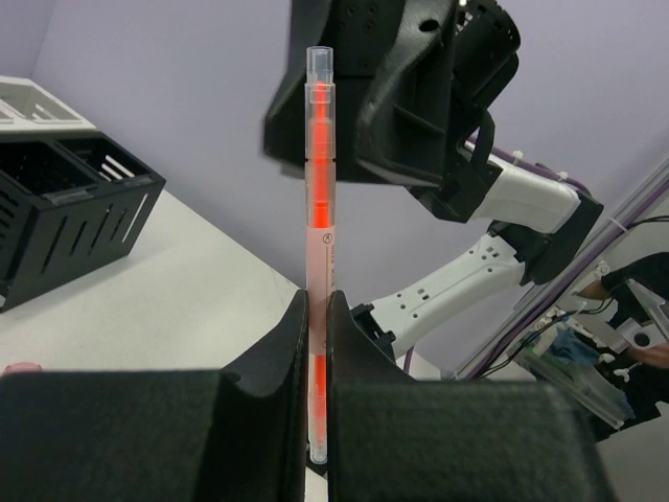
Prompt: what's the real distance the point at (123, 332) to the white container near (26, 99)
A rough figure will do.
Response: Around 0.32m.

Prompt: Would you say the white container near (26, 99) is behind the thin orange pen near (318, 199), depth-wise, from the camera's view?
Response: Yes.

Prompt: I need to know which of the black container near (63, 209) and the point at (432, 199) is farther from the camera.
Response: The black container near (63, 209).

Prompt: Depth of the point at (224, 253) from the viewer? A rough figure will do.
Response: Around 0.72m.

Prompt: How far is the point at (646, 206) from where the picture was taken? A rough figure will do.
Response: Around 0.64m.

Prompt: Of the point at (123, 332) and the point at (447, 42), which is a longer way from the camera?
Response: The point at (123, 332).

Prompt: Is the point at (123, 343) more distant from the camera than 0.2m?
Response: Yes.

